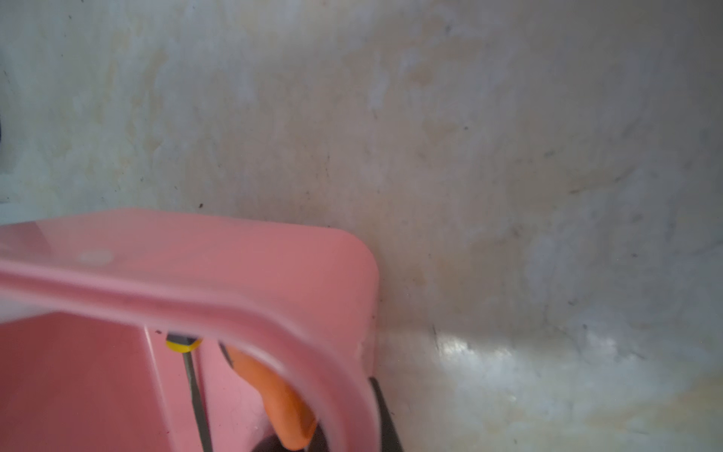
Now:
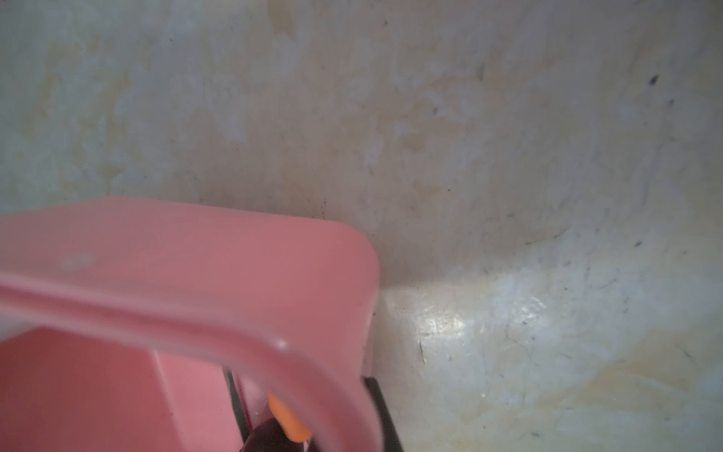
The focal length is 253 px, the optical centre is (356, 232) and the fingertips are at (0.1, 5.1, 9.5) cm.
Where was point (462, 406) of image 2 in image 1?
[485, 409]
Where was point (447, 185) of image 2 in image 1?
[463, 122]
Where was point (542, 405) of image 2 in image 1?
[598, 422]
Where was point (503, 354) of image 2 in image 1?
[541, 345]
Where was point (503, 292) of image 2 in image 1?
[539, 258]
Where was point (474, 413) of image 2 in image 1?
[502, 421]
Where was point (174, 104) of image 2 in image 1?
[198, 71]
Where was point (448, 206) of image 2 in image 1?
[465, 148]
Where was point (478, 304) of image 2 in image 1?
[505, 275]
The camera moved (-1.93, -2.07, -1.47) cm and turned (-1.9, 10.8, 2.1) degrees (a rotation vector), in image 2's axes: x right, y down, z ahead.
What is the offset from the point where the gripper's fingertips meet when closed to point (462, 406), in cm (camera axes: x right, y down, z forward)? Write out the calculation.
Match in image 1: (485, 409)
Lens distortion: small
Without the rotation = (485, 409) rotated by (1.9, -10.8, -2.1) degrees = (433, 381)
Disparity in x = 433 - 462 = -29 px
Pixels from centre = 433 - 356 = 77 px
Depth = (focal length * move right - pixels from centre * move ahead) / disparity = (253 * (-1.93) - 77 * (-1.47)) / (-29) = (-488.29 - (-113.19)) / (-29) = -375.1 / (-29) = 12.9 cm
Right of the camera: about 5.4 cm
Down from the camera: about 8.2 cm
From the fingertips = (right, down, depth) - fingertips = (5.4, 8.2, 12.9) - (0.1, 5.1, 9.5) = (5.3, 3.1, 3.4) cm
Between the fingers? no
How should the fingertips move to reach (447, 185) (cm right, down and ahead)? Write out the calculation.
Match in image 1: (463, 122)
Lens distortion: small
Without the rotation = (463, 122) rotated by (1.9, -10.8, -2.1) degrees = (408, 116)
Disparity in y = 116 - 185 = -69 px
Pixels from centre = 116 - 232 = -116 px
Depth = (focal length * move down - pixels from centre * move ahead) / disparity = (253 * (-2.07) - (-116) * (-1.47)) / (-69) = (-523.71 - 170.52) / (-69) = -694.23 / (-69) = 10.1 cm
Right of the camera = (x - centre x) * depth / focal length = (447 - 356) * 10.1 / 253 = 3.6 cm
Down from the camera = (y - centre y) * depth / focal length = (185 - 232) * 10.1 / 253 = -1.9 cm
From the fingertips = (right, down, depth) - fingertips = (3.6, -1.9, 10.1) - (0.1, 5.1, 9.5) = (3.5, -7.0, 0.6) cm
Between the fingers? no
